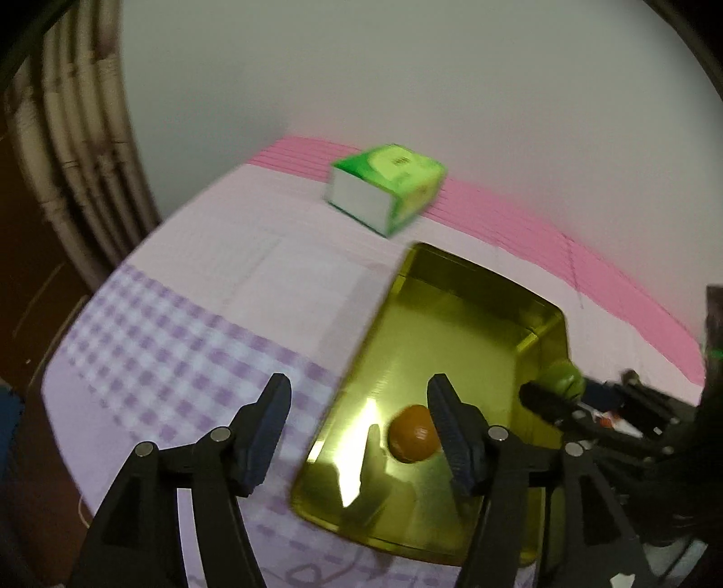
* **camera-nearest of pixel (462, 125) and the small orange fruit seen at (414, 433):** the small orange fruit seen at (414, 433)
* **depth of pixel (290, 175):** 38.1 centimetres
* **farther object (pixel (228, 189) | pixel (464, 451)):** pixel (228, 189)
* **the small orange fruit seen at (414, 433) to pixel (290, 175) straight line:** 38.1 centimetres
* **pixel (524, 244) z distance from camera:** 36.0 centimetres
